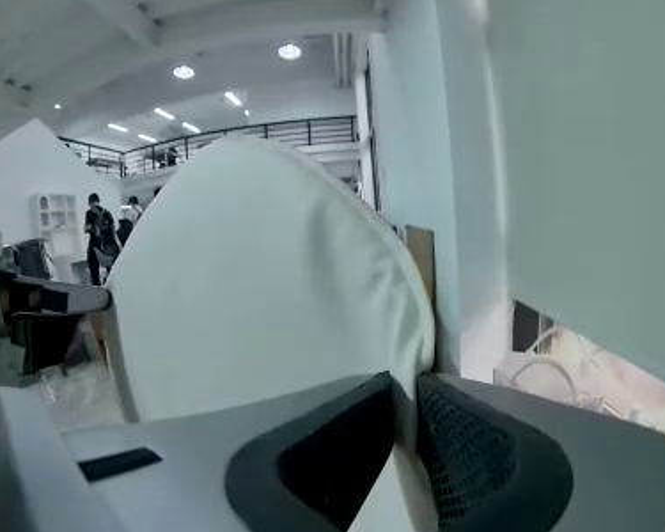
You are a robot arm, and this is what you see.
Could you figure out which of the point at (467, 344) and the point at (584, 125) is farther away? point at (467, 344)
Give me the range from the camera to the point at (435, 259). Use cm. 121.6
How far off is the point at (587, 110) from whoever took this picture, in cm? 37.5
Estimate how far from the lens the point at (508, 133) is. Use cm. 72.8
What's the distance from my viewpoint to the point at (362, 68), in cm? 551.2
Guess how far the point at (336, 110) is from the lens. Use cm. 654.0
